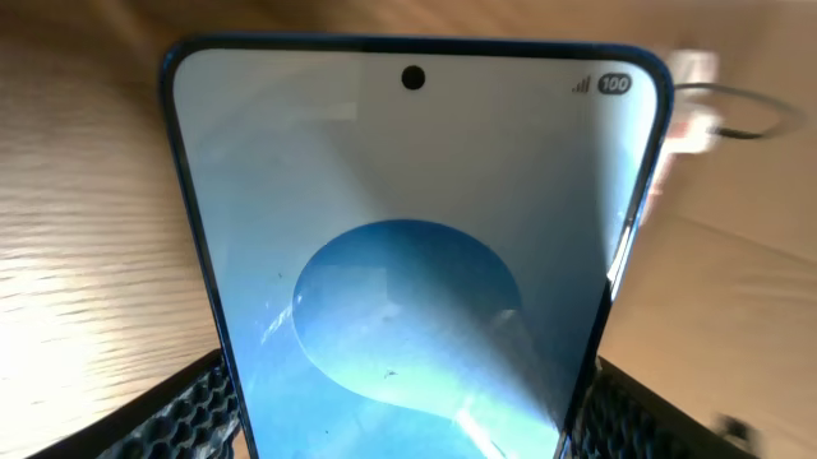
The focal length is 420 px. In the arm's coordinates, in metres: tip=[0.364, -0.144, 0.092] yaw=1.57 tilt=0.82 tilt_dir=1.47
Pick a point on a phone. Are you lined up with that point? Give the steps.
Phone: at (415, 171)
Spot straight below the gripper: (407, 376)
Error right in the image ≈ -0.001 m
Error up in the image ≈ 0.051 m
Image right, in the arm's axes = (cos(yaw), sin(yaw)) = (cos(1.57), sin(1.57)) = (0.001, 1.000)
Image up, in the arm's axes = (-sin(yaw), cos(yaw)) = (-1.000, 0.001)
Move = error right · image right + error up · image up = -0.001 · (0.001, 1.000) + 0.051 · (-1.000, 0.001) = (-0.051, -0.001) m
Target = tip + move = (0.364, -0.144) + (-0.051, -0.001) = (0.313, -0.145) m
Length of the move = √((-0.051)² + (-0.001)²) = 0.051 m
Lined up (within 0.02 m)? 0.051 ≥ 0.02, so no
